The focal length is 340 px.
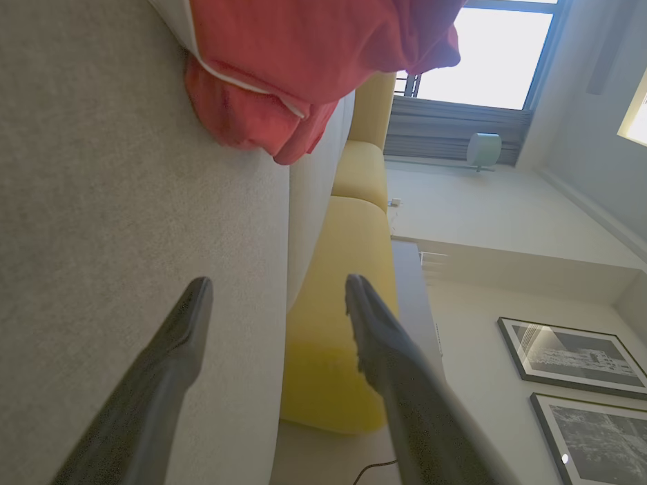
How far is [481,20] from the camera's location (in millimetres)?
3432

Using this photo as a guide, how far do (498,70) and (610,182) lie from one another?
1.525 m

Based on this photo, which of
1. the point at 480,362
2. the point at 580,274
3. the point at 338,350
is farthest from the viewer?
the point at 580,274

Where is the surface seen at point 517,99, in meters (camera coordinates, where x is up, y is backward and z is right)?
(1.447, -3.710, 1.950)

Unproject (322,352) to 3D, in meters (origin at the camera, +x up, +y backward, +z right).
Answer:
(-0.287, -0.879, -0.002)

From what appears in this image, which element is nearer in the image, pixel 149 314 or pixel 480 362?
pixel 149 314

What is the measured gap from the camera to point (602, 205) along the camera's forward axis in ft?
9.450

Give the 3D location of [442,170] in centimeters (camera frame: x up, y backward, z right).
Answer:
(70.1, -348.1, 114.3)

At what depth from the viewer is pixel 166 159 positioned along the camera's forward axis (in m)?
0.141

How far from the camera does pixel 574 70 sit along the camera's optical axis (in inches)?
132.03

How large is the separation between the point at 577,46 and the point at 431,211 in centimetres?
224.0

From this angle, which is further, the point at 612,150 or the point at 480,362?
the point at 612,150

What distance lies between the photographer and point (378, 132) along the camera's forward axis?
2853 mm

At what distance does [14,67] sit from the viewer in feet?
0.246

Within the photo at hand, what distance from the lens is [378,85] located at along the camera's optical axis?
2.733 metres

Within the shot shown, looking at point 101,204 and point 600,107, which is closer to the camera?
point 101,204

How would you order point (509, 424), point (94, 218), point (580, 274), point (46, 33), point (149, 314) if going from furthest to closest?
point (580, 274), point (509, 424), point (149, 314), point (94, 218), point (46, 33)

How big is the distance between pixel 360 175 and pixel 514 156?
2.523 metres

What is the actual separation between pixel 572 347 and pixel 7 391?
2292mm

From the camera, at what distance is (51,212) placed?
9.1 cm

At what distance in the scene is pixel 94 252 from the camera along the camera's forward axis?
0.359 ft

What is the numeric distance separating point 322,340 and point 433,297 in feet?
4.500

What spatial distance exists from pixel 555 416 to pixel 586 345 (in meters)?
0.608
